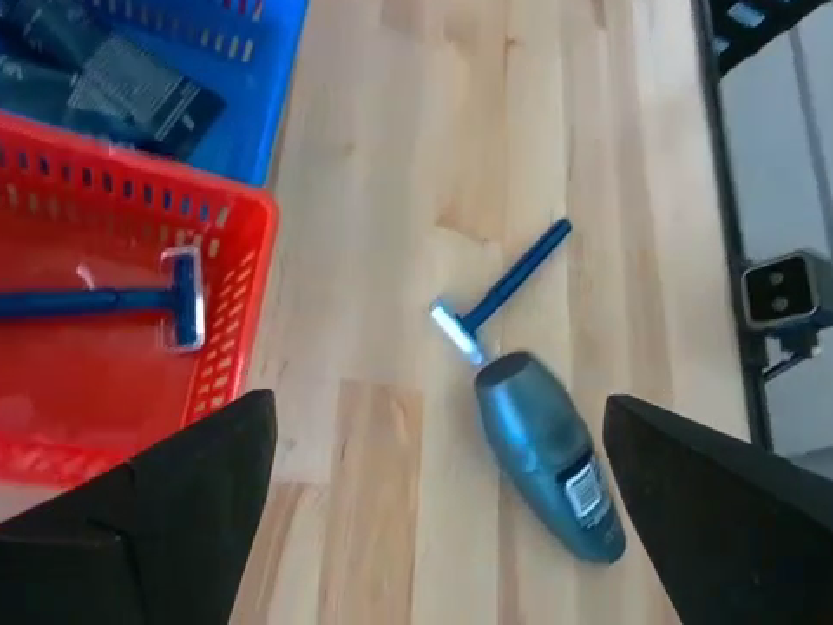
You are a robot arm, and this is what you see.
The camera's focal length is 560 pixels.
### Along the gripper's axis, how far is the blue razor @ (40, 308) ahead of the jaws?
Approximately 10.3 cm.

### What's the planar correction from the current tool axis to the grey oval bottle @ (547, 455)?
Right by 6.0 cm, down by 9.1 cm.

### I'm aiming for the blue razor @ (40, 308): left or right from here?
Left.

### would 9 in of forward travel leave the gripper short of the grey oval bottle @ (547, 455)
No.

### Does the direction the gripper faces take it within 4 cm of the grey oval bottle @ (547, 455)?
No.

